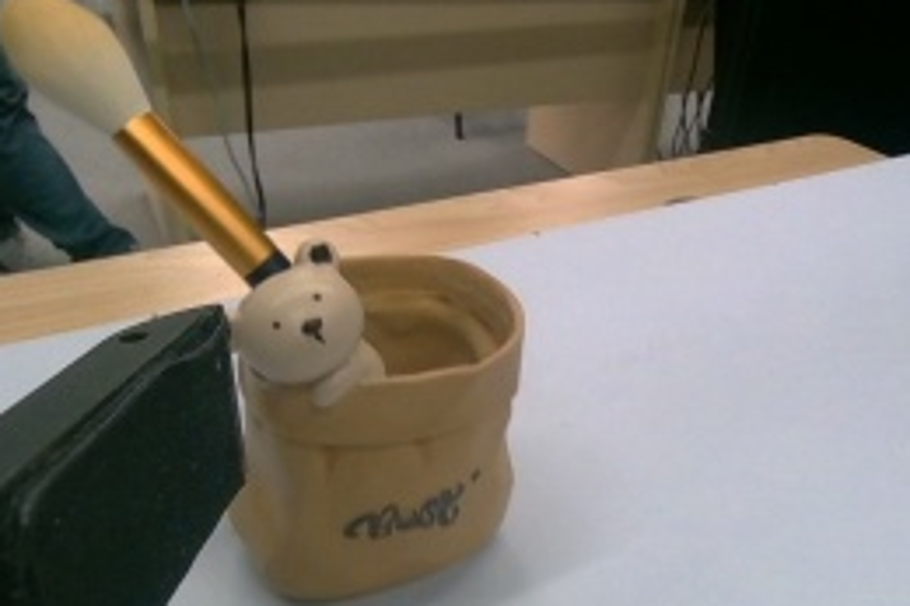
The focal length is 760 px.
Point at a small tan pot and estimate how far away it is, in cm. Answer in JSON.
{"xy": [372, 499], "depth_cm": 19.7}
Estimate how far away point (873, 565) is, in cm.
24.8
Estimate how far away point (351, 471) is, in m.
0.191
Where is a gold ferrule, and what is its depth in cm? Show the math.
Location: (183, 176)
Endpoints: (129, 122), (260, 263)
Apparent size = √((260 − 129)² + (263 − 122)²) = 192 px
Real size ≈ 4.8 cm
Depth = focal length × real size ÷ apparent size = 760 × 4.8 ÷ 192 = 19.0 cm
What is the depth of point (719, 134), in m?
1.582
